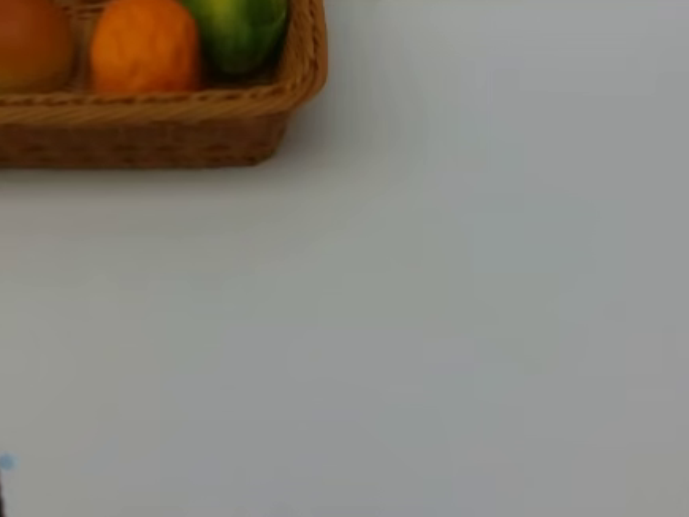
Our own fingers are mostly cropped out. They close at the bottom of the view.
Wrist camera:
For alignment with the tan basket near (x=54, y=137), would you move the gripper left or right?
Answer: Looks like left.
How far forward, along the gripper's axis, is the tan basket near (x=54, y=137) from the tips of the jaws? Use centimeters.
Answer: I'd say 39.0 cm.
